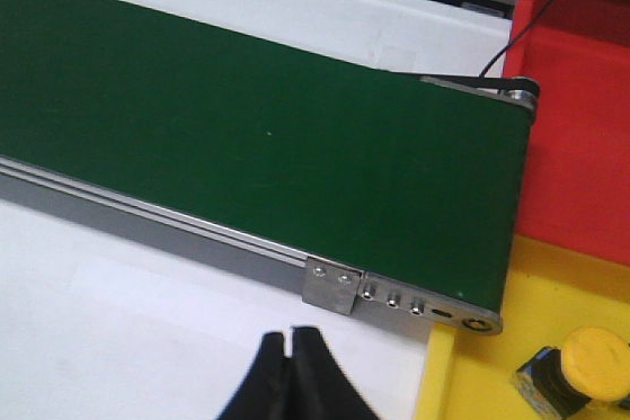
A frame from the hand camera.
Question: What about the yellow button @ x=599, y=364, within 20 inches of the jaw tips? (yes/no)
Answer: Yes

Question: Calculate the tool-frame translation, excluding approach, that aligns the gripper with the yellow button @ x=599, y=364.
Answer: 6.1 inches to the right, then 3.8 inches down

